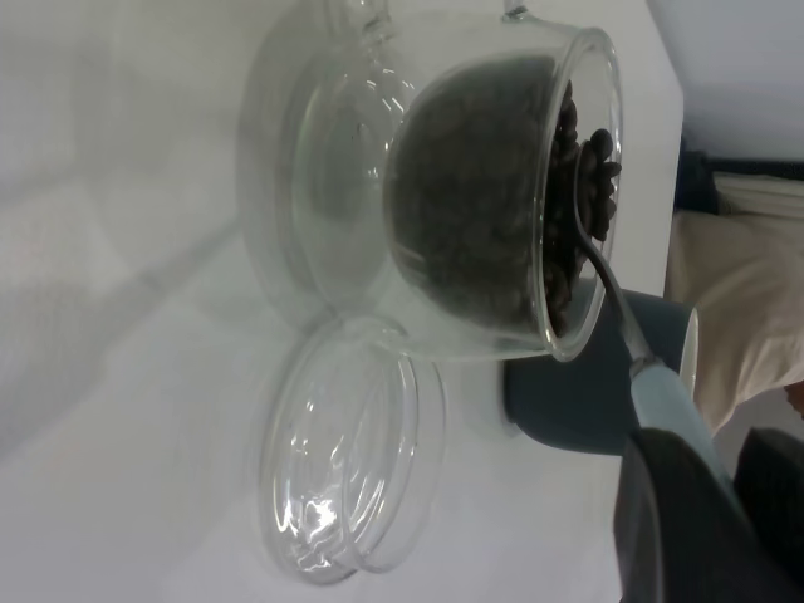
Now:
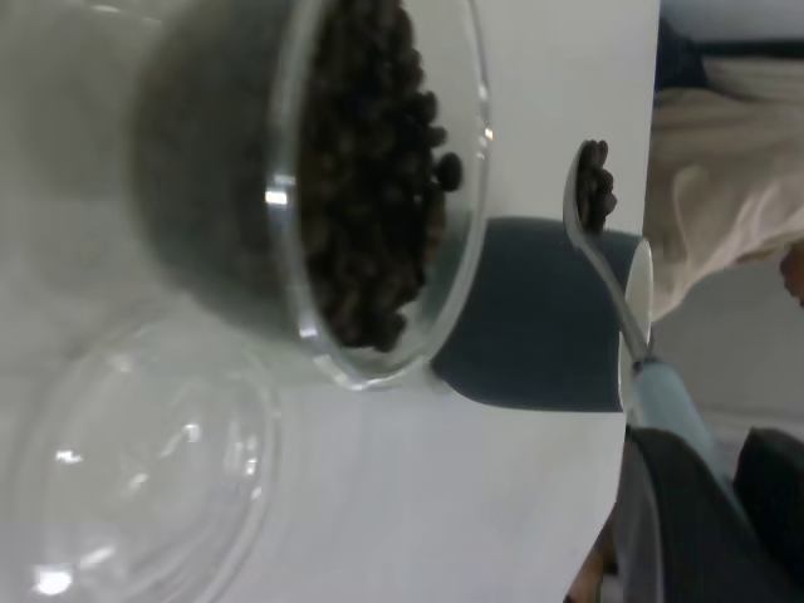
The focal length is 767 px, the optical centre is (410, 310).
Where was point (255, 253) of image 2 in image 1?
[501, 248]
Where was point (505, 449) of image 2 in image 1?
[549, 502]
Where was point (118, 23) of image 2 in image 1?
[355, 98]
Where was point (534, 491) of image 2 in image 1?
[567, 552]
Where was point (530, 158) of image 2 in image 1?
hidden
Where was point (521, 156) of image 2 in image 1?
hidden
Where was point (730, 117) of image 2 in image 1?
[740, 231]
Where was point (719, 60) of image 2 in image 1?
[727, 177]
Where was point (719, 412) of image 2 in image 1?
hidden
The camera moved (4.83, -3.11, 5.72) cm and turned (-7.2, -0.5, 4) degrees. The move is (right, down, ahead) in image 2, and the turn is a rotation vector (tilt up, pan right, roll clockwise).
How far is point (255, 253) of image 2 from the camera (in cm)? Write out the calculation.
Match in image 1: (501, 248)
Lens distortion: small
With the camera's turn undone = (501, 248) rotated by (7.2, 0.5, -4) degrees = (502, 143)
Disparity in x = 502 - 255 = 247 px
Pixels from centre = 502 - 410 = 92 px
Depth = (focal length · move right - pixels from centre · move ahead) / disparity = (767 · 4.83 - 92 · 5.72) / 247 = (3704.61 - 526.24) / 247 = 3178.37 / 247 = 12.9 cm
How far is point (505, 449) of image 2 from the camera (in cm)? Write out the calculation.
Match in image 1: (549, 502)
Lens distortion: small
With the camera's turn undone = (549, 502) rotated by (7.2, 0.5, -4) degrees = (562, 392)
Disparity in x = 562 - 505 = 57 px
Pixels from centre = 562 - 410 = 152 px
Depth = (focal length · move right - pixels from centre · move ahead) / disparity = (767 · 4.83 - 152 · 5.72) / 57 = (3704.61 - 869.44) / 57 = 2835.17 / 57 = 49.7 cm
